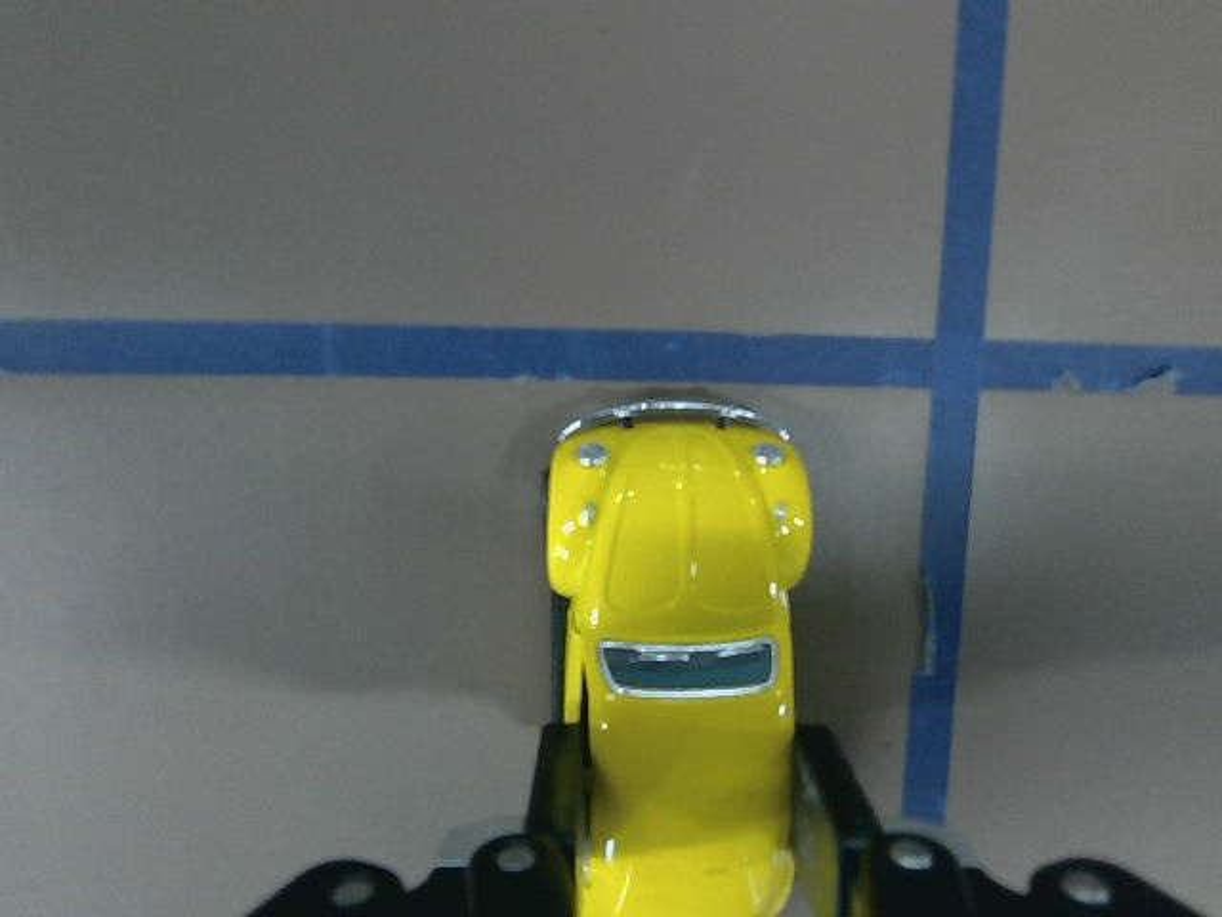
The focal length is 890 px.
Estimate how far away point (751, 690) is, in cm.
13.9
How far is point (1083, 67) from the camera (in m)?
0.166
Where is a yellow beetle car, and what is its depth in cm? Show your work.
Position in the image: (680, 514)
Edges: (566, 659), (791, 659)
Apparent size = 791 − 566 = 225 px
Physical size ≈ 3.8 cm
Depth = focal length × physical size ÷ apparent size = 890 × 3.8 ÷ 225 = 15.0 cm
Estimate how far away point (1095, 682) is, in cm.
18.6
